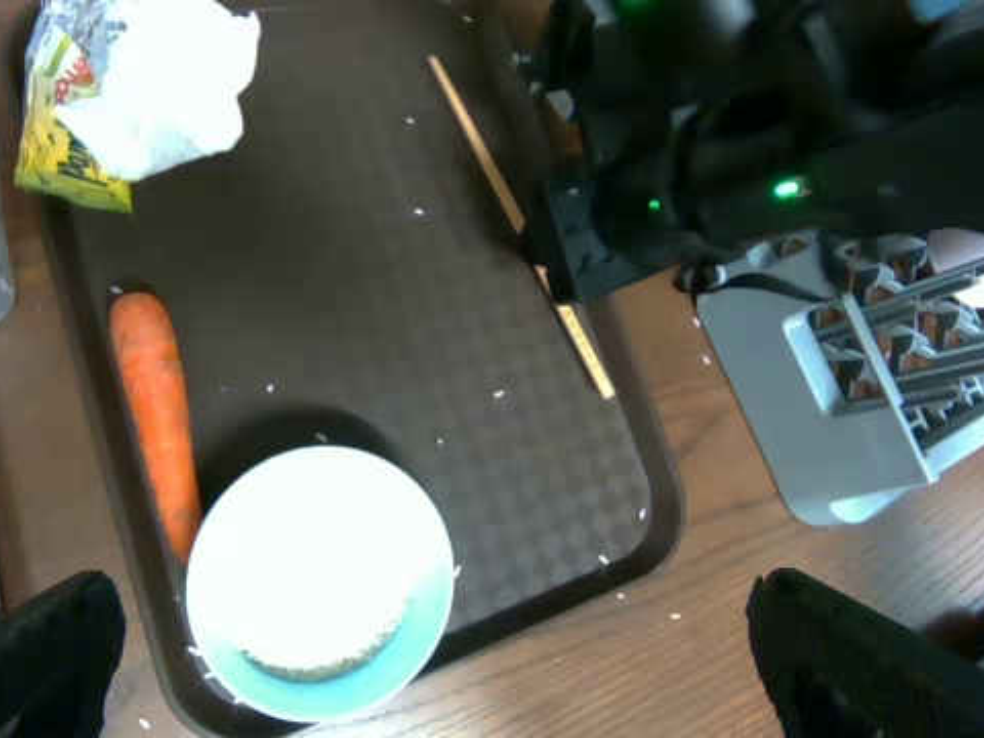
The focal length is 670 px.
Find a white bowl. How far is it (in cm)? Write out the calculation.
Location: (322, 488)
Edge pixels: (187, 584), (452, 584)
Apparent size = 452 - 187 = 265 px
True size ≈ 11.9 cm
Depth = focal length × true size / apparent size = 670 × 11.9 / 265 = 30.1 cm
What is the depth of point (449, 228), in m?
0.408
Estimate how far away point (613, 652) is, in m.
0.382
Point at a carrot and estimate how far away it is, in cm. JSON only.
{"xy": [144, 341], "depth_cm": 31.8}
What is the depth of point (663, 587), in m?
0.399
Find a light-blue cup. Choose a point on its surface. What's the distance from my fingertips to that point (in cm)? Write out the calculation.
Where the fingertips would meet: at (432, 605), depth ≈ 9.5 cm
Light-blue cup: at (337, 698), depth ≈ 30.3 cm
Forward = object depth - fingertip depth = 30.3 - 9.5 = 20.8 cm
Right of the fingertips ≈ -4.6 cm
Down from the fingertips ≈ 11.6 cm
Distance = √(forward² + right² + down²) = √(20.8² + (-4.6)² + 11.6²) = 24.3 cm
